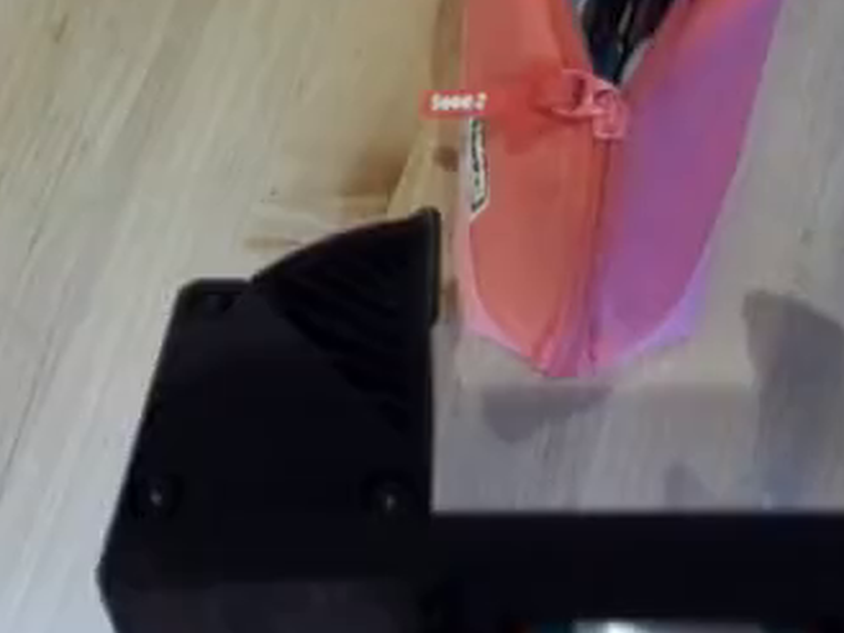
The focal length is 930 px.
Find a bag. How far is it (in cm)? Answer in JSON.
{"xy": [606, 131], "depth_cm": 23.5}
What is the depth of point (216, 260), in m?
0.333
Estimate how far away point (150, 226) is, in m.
0.338
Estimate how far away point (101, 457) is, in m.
0.317
